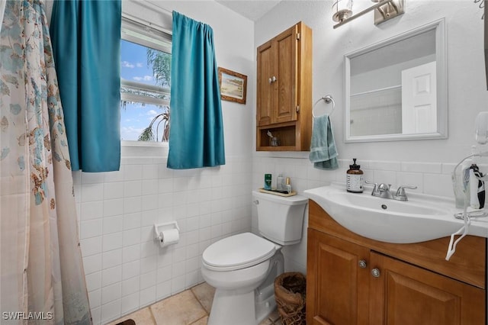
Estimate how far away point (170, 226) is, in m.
1.54
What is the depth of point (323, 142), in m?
1.38
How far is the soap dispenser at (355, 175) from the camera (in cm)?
122.4
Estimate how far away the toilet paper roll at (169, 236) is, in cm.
147.9
